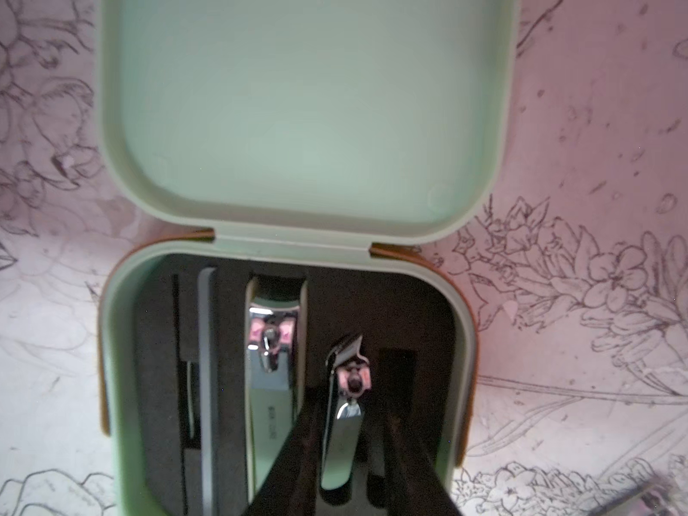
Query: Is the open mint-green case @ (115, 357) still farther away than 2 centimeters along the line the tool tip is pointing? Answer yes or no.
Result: No
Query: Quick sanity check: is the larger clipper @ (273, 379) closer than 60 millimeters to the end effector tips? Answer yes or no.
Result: Yes
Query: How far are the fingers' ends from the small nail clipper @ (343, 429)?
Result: 0.6 centimeters away.
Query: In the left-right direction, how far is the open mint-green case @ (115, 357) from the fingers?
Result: Probably 7.7 centimeters left.
